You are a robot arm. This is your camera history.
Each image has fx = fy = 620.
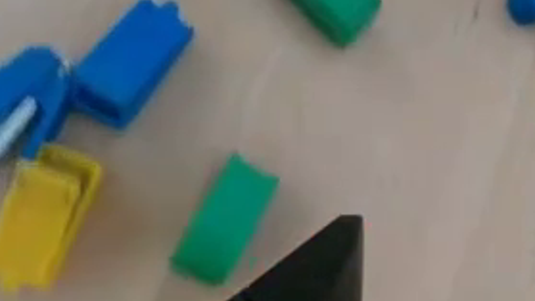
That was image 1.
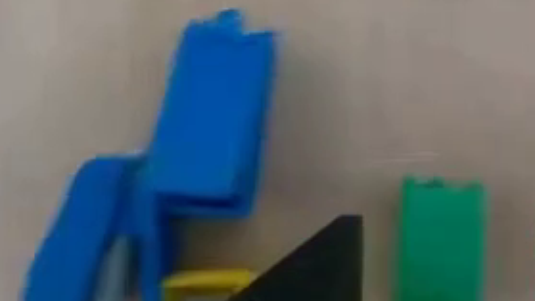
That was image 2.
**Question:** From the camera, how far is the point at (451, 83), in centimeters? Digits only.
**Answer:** 13.1

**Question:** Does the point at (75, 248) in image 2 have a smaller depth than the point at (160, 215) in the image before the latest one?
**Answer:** yes

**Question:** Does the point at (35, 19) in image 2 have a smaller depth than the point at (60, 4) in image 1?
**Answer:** yes

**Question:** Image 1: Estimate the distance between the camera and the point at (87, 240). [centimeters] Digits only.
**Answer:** 19.9

